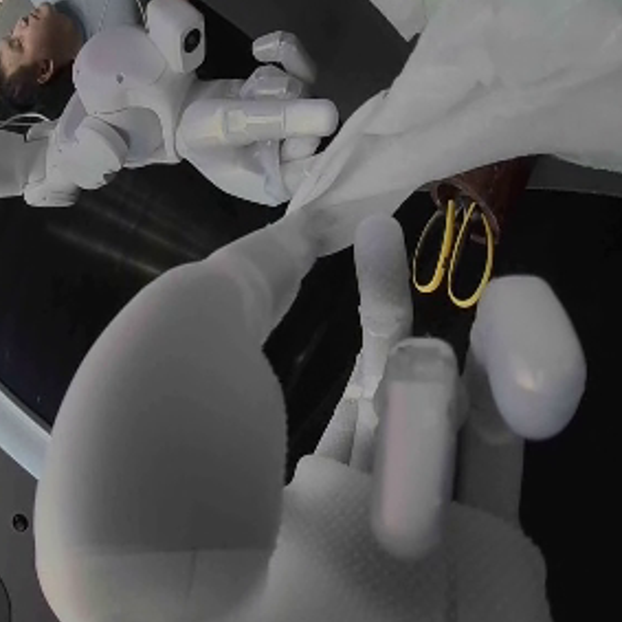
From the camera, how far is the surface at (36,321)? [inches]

38.4 in

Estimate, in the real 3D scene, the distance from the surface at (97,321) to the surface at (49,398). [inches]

18.2 in

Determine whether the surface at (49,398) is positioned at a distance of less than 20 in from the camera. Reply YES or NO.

NO

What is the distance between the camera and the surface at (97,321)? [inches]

41.1 in

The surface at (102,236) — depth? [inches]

39.0 in

